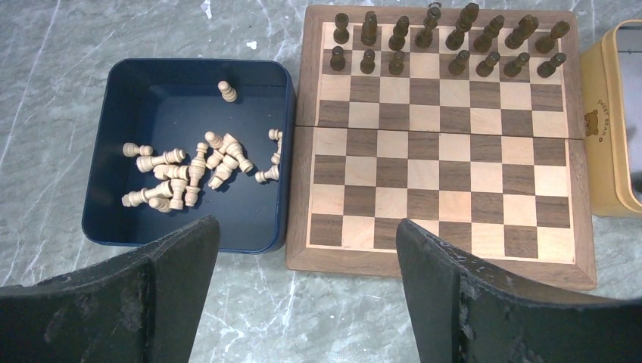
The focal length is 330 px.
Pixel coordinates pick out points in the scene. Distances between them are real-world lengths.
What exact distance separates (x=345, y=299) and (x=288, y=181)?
0.433 ft

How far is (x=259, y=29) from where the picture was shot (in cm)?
38.8

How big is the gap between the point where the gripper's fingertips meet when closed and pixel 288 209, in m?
0.176

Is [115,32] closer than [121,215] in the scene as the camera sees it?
No

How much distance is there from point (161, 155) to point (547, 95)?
1.359 feet

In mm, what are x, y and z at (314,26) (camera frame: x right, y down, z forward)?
(-6, -172, 356)

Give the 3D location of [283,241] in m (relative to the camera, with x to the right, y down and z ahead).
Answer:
(-0.036, 0.057, 0.321)

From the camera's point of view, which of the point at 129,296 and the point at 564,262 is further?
the point at 564,262

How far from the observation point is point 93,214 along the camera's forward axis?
30.6 cm

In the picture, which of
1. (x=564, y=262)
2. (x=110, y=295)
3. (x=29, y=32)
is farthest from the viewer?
(x=29, y=32)

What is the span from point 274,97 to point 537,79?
0.278 meters

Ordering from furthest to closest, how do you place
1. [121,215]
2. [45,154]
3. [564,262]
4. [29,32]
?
1. [29,32]
2. [45,154]
3. [121,215]
4. [564,262]

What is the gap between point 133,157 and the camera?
1.187 ft

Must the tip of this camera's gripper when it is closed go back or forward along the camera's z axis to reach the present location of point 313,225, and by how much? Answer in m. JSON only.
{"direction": "forward", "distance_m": 0.169}

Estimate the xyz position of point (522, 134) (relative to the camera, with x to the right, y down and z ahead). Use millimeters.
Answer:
(201, -49, 323)

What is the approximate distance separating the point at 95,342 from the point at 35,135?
17.00 inches

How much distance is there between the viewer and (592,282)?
29.6 centimetres

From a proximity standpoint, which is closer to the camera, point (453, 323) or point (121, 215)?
point (453, 323)

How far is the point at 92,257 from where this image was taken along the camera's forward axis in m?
0.349

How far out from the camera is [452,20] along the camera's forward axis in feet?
1.148

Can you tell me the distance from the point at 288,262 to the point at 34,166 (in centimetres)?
31.8

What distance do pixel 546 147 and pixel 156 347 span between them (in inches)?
14.27

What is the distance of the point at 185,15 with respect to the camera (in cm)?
39.7

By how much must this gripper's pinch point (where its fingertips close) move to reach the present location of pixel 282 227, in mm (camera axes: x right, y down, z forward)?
(-28, 23, 153)

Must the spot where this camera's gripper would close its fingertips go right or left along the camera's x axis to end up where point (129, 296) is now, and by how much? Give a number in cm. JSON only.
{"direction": "left", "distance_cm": 4.0}

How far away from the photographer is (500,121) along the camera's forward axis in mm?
326

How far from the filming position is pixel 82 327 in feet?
0.208
